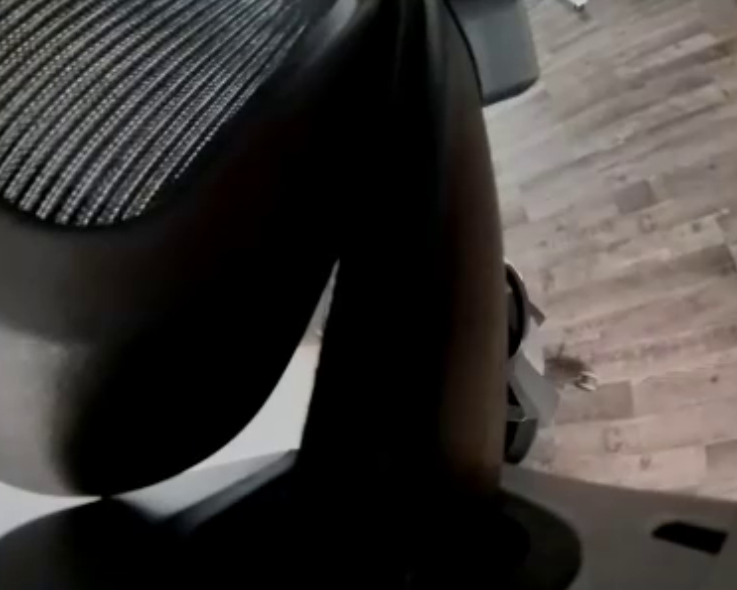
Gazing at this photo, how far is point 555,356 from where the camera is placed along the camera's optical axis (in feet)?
2.76

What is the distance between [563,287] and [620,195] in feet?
1.23

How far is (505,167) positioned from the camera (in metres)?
1.19

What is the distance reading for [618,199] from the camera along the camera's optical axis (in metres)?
0.82

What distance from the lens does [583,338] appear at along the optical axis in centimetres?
79.6

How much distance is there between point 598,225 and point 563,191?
0.20 meters

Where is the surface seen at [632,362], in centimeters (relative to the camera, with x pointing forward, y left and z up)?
(67.7, -74.1, -17.9)

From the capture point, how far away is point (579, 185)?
3.061 ft

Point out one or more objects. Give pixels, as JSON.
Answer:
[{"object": "backrest", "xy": [207, 251]}]

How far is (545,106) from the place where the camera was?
1.13 meters

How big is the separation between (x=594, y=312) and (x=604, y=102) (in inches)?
34.51

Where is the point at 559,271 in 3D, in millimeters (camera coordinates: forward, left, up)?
(911, -634, 84)

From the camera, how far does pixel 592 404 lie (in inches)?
28.22

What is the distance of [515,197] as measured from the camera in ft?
3.64
